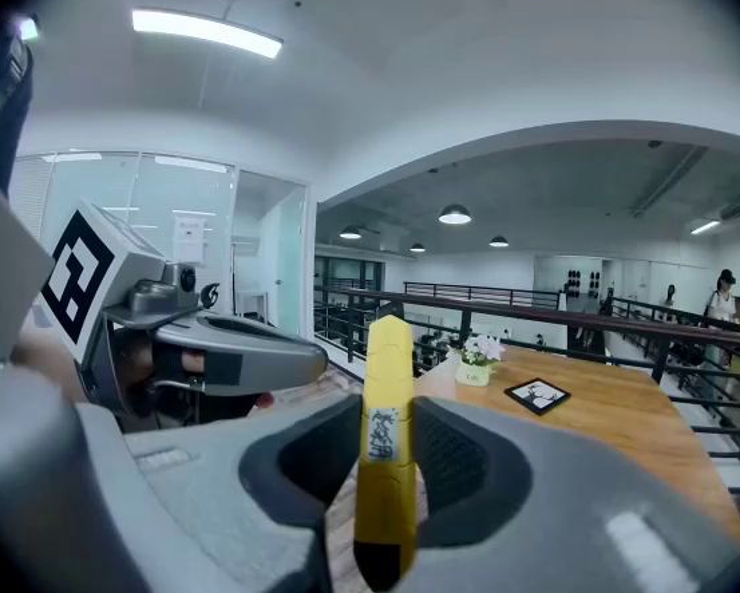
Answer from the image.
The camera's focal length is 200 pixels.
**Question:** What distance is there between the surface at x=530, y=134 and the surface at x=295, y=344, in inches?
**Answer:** 72.8in

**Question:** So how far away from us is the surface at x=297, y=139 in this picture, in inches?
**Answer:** 92.9in

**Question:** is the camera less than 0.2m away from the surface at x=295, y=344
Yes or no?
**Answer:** yes

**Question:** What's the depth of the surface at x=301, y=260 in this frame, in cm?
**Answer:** 278.3cm

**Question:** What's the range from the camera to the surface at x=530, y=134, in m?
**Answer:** 0.942m

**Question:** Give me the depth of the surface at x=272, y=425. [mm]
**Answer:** 67mm

